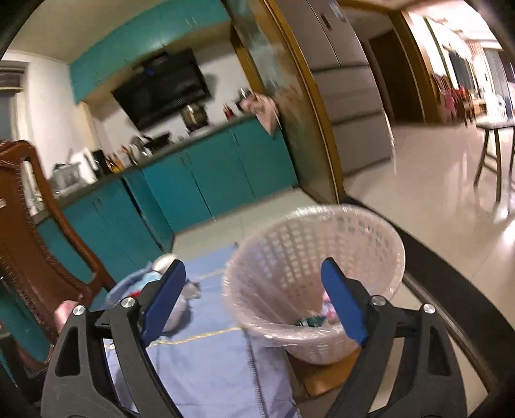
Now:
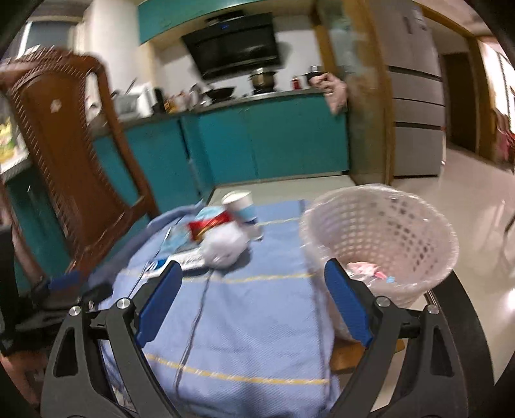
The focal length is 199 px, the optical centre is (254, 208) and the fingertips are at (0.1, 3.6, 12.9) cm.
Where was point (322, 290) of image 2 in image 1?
[258, 338]
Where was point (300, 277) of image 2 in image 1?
[234, 330]
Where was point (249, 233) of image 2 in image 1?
[186, 293]
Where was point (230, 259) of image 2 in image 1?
[173, 322]
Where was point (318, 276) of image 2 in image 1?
[248, 328]
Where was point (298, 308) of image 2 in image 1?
[234, 362]
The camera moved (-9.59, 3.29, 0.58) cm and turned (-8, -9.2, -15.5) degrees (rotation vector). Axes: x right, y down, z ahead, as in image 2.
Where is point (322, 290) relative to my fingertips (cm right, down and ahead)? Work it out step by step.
Match in image 1: (258, 338)
Lens distortion: too large to triangulate
Depth by eye ~ 24.6 cm
Right of the camera ~ 9.2 cm
Down from the camera ~ 11.3 cm
From the fingertips = (right, down, depth) - fingertips = (9.2, 11.3, 24.6) - (0.1, 3.6, 12.9) = (9.1, 7.7, 11.7) cm
Between the fingers? no
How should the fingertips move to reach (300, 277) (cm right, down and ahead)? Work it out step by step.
Match in image 1: (234, 330)
Lens distortion: too large to triangulate
Depth by eye ~ 26.9 cm
Right of the camera ~ 6.6 cm
Down from the camera ~ 9.9 cm
From the fingertips = (right, down, depth) - fingertips = (6.6, 9.9, 26.9) - (0.1, 3.6, 12.9) = (6.5, 6.3, 14.0) cm
Between the fingers? no
